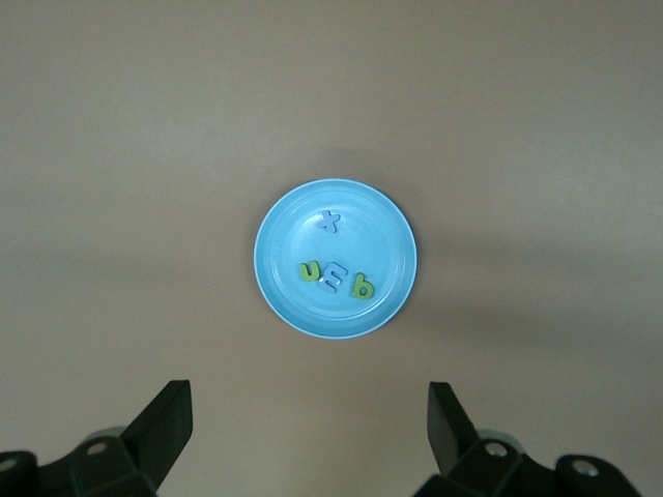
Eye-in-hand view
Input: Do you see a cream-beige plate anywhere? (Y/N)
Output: N.
